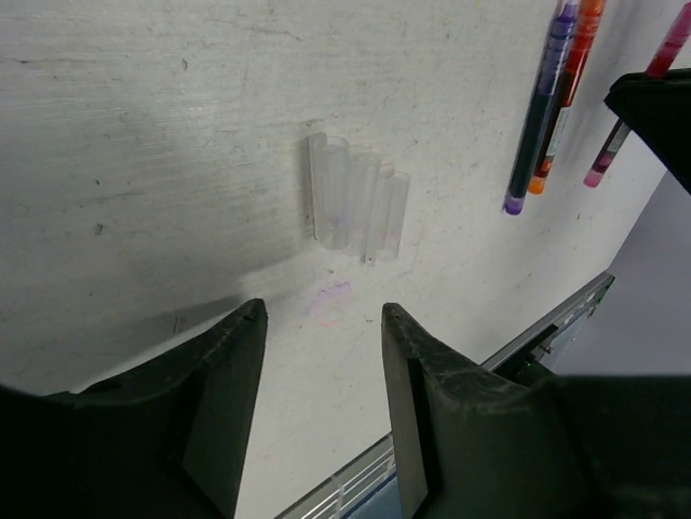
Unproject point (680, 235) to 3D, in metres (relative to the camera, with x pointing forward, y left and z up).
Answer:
(0.594, -0.487, 0.040)

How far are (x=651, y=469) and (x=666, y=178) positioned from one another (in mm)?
716

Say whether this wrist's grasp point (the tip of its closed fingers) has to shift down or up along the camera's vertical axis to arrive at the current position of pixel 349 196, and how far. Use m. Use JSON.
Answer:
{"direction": "up", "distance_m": 0.042}

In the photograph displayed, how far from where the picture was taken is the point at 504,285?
0.350 metres

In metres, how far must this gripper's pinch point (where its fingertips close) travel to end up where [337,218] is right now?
0.038

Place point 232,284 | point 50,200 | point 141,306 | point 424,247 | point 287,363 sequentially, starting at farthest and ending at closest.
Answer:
point 424,247 → point 287,363 → point 232,284 → point 141,306 → point 50,200

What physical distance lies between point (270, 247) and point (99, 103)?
71mm

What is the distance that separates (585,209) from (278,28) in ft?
1.235

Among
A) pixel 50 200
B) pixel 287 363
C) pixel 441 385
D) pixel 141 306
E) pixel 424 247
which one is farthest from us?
pixel 424 247

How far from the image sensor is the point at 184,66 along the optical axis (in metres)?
0.100

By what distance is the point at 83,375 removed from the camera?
12.6 cm

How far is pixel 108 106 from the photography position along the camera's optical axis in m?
0.094

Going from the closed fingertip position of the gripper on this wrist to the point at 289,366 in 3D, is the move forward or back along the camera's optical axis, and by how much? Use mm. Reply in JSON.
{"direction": "forward", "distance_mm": 49}

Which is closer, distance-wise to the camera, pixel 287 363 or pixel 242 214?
pixel 242 214

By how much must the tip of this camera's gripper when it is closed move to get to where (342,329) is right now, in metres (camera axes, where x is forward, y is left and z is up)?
(0.064, -0.008, -0.016)

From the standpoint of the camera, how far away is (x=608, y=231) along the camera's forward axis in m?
0.505

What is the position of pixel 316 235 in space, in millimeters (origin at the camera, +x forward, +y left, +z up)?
(162, 8, 11)

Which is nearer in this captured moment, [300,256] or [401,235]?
[300,256]

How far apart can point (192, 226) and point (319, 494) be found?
28.4 centimetres

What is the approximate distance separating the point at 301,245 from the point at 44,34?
0.098 m

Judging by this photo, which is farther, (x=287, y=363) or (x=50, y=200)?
(x=287, y=363)

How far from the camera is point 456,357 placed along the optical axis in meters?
0.095

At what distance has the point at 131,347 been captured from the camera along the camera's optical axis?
0.435 feet

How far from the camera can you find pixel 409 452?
9.0 centimetres

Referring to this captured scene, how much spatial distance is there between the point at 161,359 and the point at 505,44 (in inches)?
7.13

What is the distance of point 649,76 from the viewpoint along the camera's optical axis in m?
0.231

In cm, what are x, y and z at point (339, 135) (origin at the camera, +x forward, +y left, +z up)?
(14.4, -0.1, 4.3)
